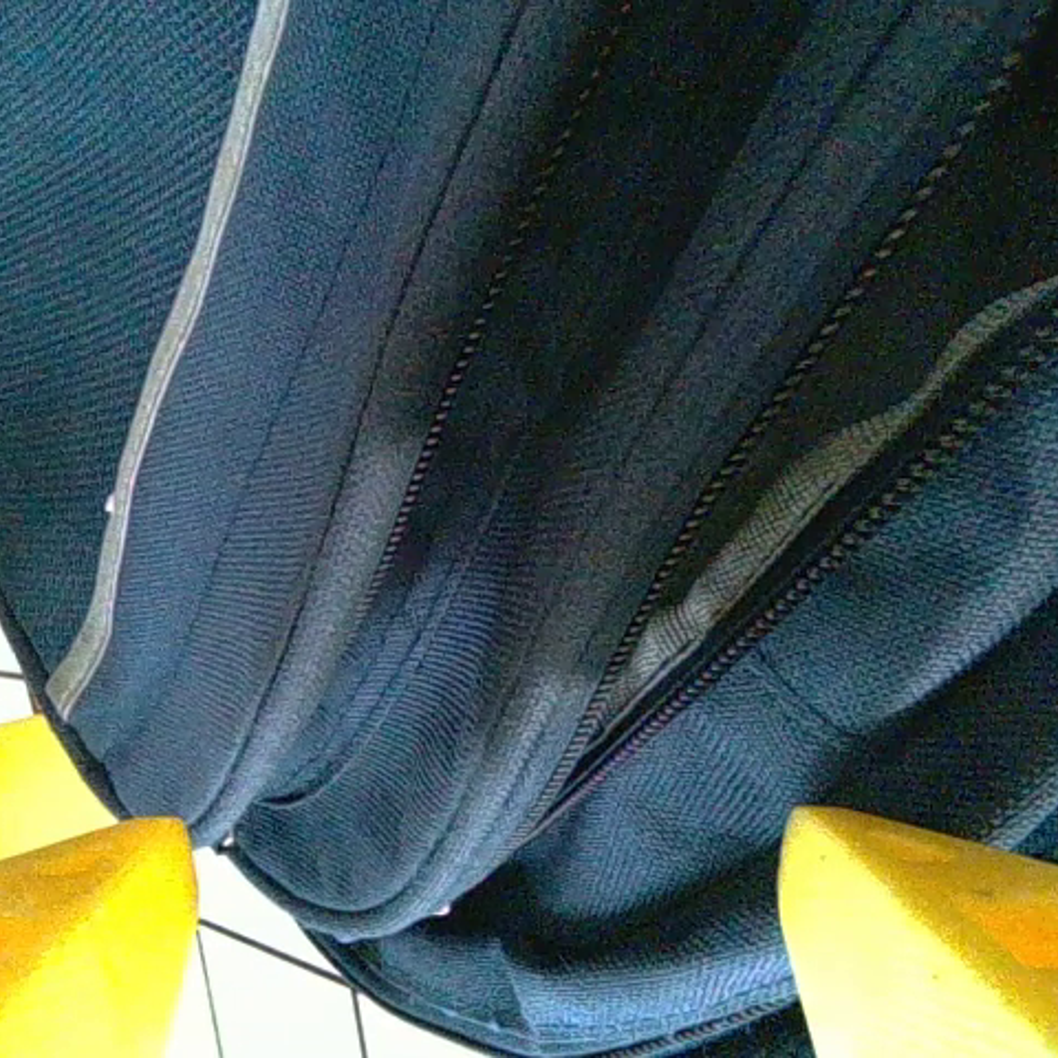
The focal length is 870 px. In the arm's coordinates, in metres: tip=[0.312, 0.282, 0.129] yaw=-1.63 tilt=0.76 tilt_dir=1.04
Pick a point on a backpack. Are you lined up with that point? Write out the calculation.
Backpack: pixel (532, 508)
Where the gripper would land if lowered vertically: (595, 789)
Gap right in the image ≈ -0.006 m
Gap up in the image ≈ 0.036 m
Image right, in the arm's axes = (cos(yaw), sin(yaw)) = (cos(-1.63), sin(-1.63)) = (-0.059, -0.998)
Image up, in the arm's axes = (-sin(yaw), cos(yaw)) = (0.998, -0.059)
Move = gap right × image right + gap up × image up = -0.006 × (-0.059, -0.998) + 0.036 × (0.998, -0.059) = (0.036, 0.004) m
New position = tip + move = (0.312, 0.282) + (0.036, 0.004) = (0.348, 0.286) m
Distance to move = √(0.036² + 0.004²) = 0.036 m
Lined up (within 0.02 m)? 0.036 ≥ 0.02, so no
